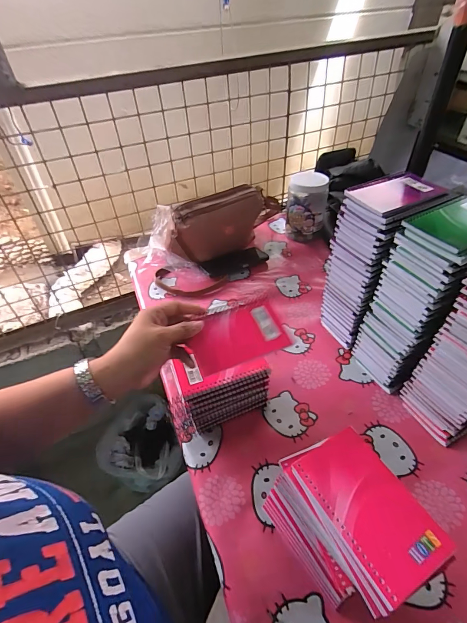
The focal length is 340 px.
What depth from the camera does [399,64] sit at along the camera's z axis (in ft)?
3.050

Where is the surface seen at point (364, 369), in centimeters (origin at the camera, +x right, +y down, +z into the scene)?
(23.8, 10.6, 61.6)

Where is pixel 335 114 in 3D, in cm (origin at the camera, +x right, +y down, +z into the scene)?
(28.6, -55.4, 95.0)

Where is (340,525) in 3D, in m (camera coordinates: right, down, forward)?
(0.098, 0.196, 0.309)

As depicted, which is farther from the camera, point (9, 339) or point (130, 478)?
point (130, 478)

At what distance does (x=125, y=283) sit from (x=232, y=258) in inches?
13.71

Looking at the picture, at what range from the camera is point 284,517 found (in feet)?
1.486

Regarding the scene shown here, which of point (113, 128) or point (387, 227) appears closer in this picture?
point (387, 227)

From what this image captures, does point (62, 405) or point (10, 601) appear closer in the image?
point (10, 601)

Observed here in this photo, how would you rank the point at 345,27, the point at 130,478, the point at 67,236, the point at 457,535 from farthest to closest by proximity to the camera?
the point at 345,27
the point at 130,478
the point at 67,236
the point at 457,535

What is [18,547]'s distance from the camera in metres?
0.202

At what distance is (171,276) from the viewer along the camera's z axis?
839mm

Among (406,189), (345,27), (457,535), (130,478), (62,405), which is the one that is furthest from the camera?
(345,27)

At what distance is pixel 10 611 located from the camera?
178mm

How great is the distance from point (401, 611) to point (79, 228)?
0.919m

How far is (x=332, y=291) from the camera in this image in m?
0.629

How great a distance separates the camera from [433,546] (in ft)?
0.969

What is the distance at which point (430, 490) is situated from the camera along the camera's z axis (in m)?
0.469

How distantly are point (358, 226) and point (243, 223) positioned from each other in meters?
0.352

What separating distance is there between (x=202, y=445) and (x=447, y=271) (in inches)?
16.50

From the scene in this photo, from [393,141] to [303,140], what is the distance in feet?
1.044

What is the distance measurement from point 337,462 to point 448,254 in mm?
275

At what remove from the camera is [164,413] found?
47.10 inches
